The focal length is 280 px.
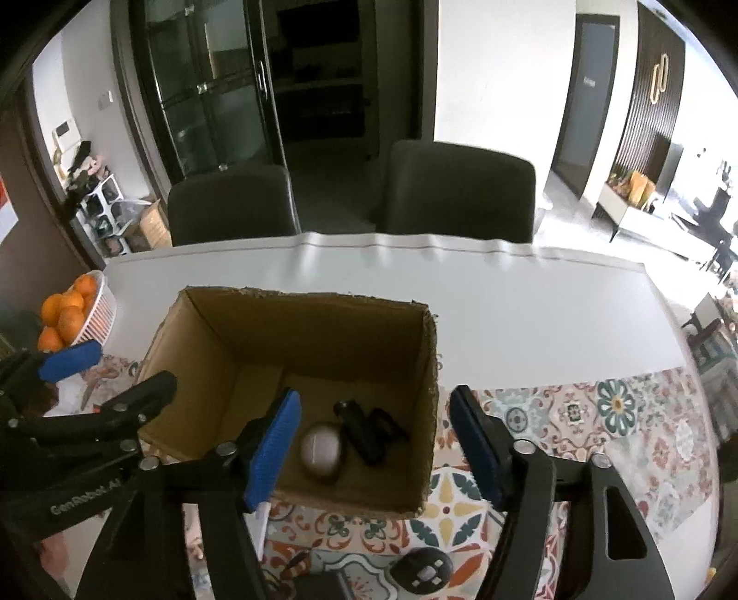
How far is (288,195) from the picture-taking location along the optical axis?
1.674 ft

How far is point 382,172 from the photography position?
142.1cm

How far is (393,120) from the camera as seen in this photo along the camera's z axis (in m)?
1.16

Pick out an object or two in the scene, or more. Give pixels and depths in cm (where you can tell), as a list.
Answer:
- orange basket (104, 313)
- patterned cloth (600, 416): 28.1 cm
- box (295, 322): 24.6 cm

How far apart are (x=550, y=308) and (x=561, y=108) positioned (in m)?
1.15

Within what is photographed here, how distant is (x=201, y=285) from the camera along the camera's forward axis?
45.4 centimetres

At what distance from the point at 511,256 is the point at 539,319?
0.462 feet

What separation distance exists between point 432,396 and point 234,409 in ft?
0.84

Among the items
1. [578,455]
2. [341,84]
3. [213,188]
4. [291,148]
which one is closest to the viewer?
[578,455]

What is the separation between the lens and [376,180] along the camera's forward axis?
1462mm

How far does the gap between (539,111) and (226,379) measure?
4.739ft

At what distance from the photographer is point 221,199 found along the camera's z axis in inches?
20.48

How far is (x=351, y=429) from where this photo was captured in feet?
0.88

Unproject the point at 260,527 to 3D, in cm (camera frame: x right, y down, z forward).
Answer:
(-11.6, 21.6, 21.7)

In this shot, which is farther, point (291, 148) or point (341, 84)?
point (291, 148)

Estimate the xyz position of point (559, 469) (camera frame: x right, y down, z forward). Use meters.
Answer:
(0.059, 0.048, 0.067)

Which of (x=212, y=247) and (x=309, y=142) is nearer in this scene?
(x=212, y=247)

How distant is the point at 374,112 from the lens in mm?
1152
